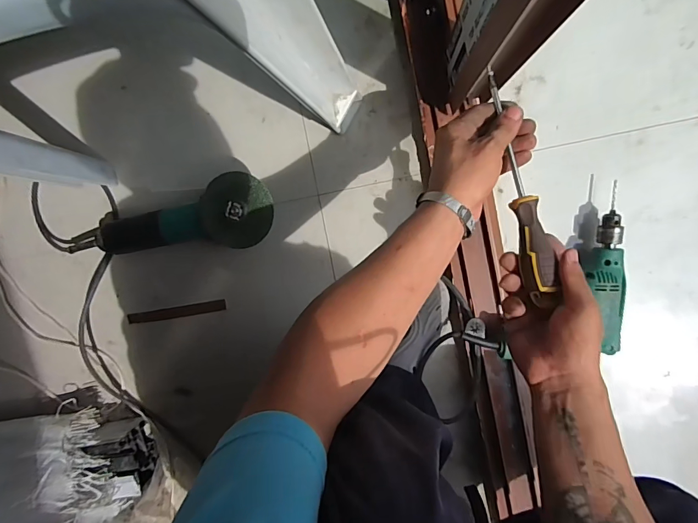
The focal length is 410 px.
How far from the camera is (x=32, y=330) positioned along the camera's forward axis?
2.297 ft

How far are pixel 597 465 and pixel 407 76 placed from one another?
0.50 metres

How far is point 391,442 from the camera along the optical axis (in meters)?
0.28

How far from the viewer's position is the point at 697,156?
1.765 feet

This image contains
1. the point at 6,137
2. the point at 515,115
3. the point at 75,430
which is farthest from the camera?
the point at 75,430

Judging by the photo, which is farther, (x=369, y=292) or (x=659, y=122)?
(x=659, y=122)

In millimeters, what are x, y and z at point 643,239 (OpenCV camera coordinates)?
(414, -31, 575)

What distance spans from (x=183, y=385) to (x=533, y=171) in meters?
0.64

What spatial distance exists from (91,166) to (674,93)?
0.79 m

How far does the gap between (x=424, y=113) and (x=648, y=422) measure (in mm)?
550

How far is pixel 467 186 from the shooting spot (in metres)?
0.35

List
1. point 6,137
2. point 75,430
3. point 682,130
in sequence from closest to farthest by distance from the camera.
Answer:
point 6,137 → point 682,130 → point 75,430

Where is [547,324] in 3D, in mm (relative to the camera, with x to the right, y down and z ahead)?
(179, 57, 370)

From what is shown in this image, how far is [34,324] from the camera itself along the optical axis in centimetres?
69.7

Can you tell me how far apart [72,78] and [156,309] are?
37.6cm

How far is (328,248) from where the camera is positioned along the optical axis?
2.018 ft

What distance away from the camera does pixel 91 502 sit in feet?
2.02

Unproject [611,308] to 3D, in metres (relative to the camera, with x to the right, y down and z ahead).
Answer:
(0.340, 0.061, 0.529)

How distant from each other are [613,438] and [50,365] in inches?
32.37

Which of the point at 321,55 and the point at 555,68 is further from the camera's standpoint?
the point at 555,68

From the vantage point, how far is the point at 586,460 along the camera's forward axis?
331mm

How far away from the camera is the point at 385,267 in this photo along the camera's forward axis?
1.087ft

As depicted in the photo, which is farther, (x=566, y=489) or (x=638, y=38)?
(x=638, y=38)
